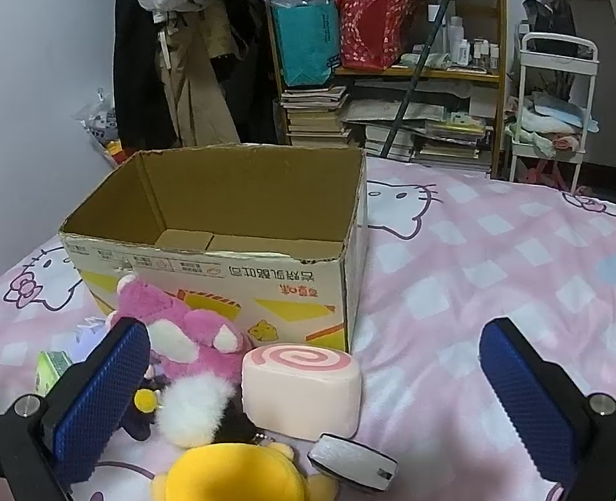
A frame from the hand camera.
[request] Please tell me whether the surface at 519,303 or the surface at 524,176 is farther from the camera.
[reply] the surface at 524,176
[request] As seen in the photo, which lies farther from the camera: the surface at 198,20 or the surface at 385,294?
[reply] the surface at 198,20
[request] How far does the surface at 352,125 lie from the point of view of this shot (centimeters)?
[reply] 118.6 centimetres
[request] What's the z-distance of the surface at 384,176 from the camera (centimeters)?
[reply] 53.7 centimetres
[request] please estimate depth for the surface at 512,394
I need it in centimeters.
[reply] 8.5 centimetres
